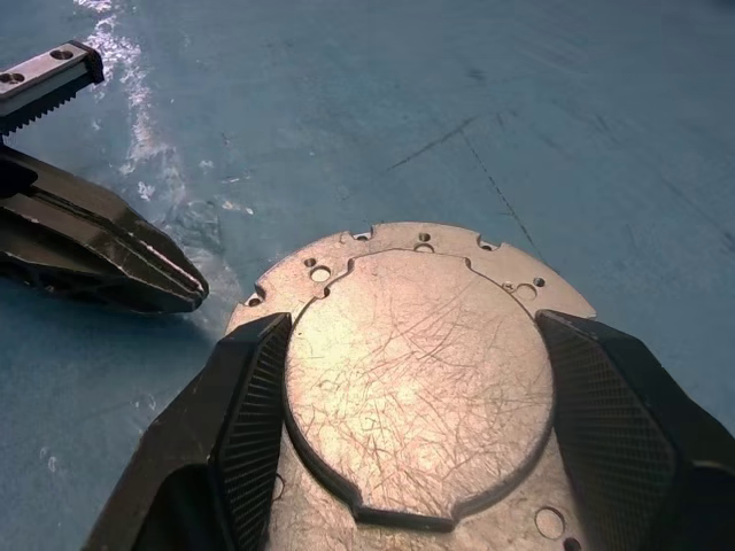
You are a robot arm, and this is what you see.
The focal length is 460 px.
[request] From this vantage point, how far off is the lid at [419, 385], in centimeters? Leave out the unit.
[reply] 9
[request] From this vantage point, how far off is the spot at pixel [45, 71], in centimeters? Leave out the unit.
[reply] 14
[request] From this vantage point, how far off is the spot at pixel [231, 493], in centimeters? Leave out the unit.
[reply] 7
